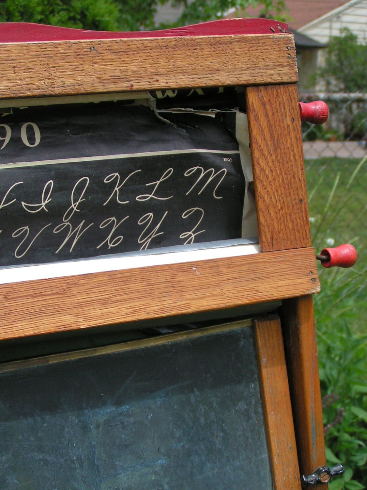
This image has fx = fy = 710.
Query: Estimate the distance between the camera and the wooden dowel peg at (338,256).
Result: 0.659 m
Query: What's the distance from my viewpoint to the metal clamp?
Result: 0.674 m
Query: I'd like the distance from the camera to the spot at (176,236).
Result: 0.645 m
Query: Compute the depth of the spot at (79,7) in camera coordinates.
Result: 0.813 m
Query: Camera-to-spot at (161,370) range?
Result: 0.649 m
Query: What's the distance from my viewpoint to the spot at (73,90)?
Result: 0.572 m
